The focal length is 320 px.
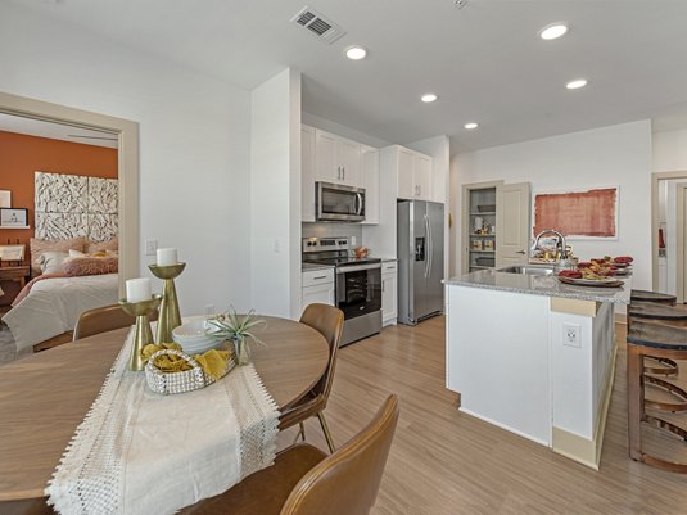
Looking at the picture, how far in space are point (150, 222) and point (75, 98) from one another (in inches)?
39.8

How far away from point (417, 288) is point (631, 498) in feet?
10.1

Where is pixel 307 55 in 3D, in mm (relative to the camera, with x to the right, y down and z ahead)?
(-310, -1706, 2725)

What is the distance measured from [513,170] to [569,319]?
178 inches

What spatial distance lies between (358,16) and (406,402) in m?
2.74

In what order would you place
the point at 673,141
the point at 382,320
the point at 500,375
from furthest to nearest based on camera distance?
the point at 673,141
the point at 382,320
the point at 500,375

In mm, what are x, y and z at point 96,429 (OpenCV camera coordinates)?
(-572, 398, 727)

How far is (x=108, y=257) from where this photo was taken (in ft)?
13.6

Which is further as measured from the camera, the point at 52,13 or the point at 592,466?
the point at 52,13

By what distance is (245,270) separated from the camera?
333 centimetres

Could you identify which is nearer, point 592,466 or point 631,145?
point 592,466

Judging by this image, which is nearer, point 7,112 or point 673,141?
point 7,112

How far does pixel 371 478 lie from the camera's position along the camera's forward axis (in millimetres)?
677

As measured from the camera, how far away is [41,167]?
4.76 m

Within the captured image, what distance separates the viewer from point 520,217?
5.46 meters

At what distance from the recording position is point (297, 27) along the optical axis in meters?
2.34

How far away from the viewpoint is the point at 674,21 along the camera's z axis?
2.41m

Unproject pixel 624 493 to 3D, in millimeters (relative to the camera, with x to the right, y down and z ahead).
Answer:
(1286, 1084, 1530)

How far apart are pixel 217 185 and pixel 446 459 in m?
2.85

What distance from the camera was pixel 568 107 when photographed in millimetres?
3988

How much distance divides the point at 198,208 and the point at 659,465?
139 inches

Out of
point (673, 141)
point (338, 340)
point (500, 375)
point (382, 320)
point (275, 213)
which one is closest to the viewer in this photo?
point (338, 340)

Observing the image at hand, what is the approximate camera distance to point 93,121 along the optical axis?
236 cm
